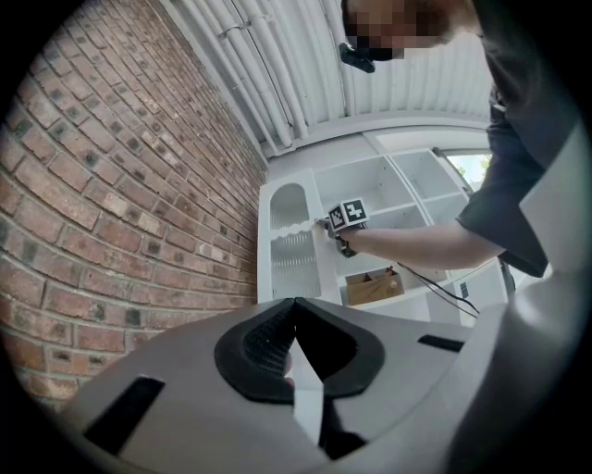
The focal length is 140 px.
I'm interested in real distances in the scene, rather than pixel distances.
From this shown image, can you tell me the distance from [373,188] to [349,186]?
176 mm

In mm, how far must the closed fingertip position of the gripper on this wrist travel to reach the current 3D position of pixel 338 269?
619

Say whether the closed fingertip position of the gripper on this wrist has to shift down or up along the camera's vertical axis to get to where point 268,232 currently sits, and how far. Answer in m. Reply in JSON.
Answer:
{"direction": "up", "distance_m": 0.049}

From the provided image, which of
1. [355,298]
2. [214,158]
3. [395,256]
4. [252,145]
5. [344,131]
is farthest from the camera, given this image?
[344,131]

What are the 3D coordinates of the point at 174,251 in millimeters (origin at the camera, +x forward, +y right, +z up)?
(330, -351, -57)

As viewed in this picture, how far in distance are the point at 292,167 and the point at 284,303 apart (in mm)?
1385

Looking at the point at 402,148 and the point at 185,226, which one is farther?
the point at 402,148

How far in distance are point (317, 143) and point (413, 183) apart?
1.06 meters

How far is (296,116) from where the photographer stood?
0.88 m

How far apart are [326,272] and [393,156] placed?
2.245ft

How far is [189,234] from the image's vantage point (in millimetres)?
394

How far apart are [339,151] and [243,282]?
136.4cm

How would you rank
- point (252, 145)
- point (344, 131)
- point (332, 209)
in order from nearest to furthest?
1. point (332, 209)
2. point (252, 145)
3. point (344, 131)

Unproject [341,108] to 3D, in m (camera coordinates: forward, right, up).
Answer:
(1.164, 0.504, 1.323)

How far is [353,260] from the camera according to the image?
0.67 meters

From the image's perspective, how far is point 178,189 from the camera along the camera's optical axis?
375mm

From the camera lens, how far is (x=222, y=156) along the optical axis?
2.095 ft

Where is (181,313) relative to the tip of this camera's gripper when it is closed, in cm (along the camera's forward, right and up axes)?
(18.6, -32.7, -17.7)

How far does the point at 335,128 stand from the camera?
1.20 metres

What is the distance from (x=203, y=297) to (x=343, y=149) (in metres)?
1.53

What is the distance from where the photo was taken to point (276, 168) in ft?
4.48

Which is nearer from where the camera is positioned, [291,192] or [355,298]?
[355,298]

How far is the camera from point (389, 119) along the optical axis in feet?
3.51

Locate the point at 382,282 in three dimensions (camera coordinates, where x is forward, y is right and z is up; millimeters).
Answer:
(415, 299, -175)

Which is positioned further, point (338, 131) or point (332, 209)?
point (338, 131)

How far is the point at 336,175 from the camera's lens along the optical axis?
0.71m

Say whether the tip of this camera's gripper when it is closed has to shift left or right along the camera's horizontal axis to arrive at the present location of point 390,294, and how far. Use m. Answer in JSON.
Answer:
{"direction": "right", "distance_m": 0.315}
